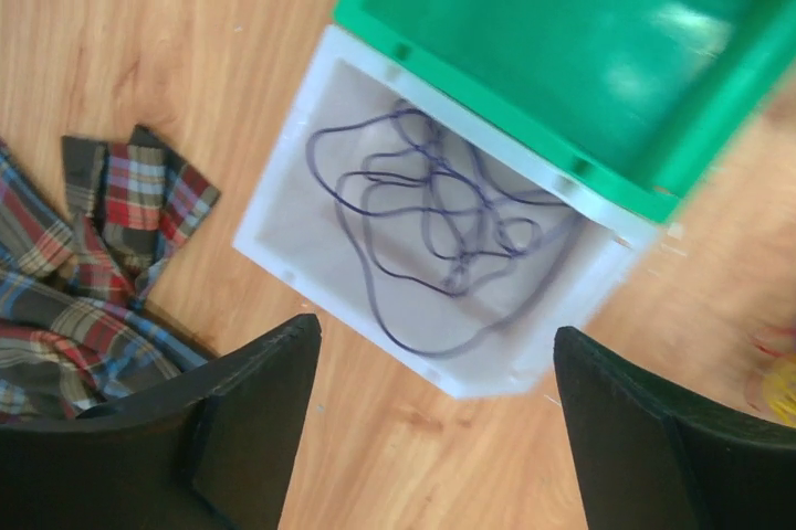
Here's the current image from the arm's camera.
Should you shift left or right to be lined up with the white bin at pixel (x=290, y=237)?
Left.
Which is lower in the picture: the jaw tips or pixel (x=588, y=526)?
Pixel (x=588, y=526).
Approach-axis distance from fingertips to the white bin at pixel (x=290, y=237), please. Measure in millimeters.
Approx. 95 millimeters.
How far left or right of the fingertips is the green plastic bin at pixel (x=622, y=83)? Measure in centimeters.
Right by 9.6 centimeters.
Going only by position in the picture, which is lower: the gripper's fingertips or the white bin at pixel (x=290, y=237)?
The gripper's fingertips.
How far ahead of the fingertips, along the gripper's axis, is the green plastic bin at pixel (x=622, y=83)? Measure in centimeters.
Approx. 15.7 centimeters.
